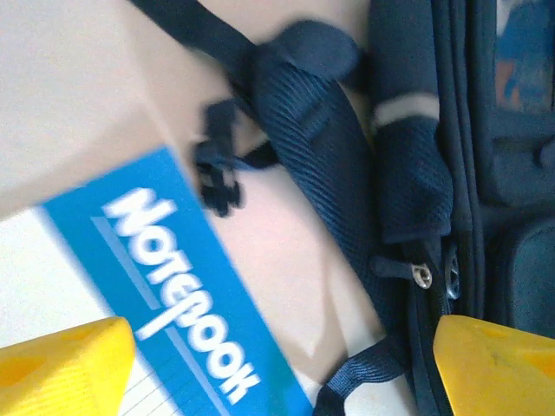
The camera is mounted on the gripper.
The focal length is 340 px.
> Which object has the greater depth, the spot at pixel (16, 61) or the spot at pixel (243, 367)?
spot at pixel (243, 367)
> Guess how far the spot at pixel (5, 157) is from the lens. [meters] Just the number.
0.137
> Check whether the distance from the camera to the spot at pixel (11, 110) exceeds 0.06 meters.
Yep
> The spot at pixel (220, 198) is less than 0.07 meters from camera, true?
Nope
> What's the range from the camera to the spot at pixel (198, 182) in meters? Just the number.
0.174
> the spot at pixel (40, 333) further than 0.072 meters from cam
Yep
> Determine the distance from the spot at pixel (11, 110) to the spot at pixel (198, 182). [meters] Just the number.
0.082
